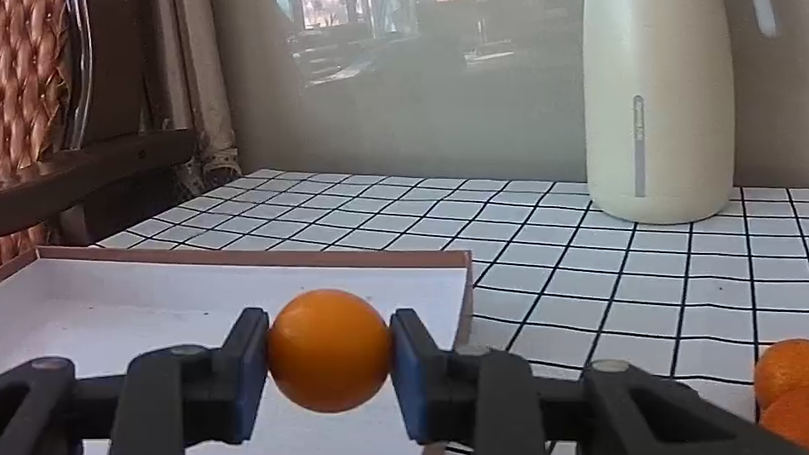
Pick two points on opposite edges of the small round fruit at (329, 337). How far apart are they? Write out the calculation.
Real size ≈ 2.6 cm
Edge pixels: (329, 289), (329, 411)
Size in pixels = 411 - 289 = 122 px
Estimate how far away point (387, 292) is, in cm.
37.9
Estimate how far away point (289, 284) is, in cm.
39.8
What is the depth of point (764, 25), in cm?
39.3
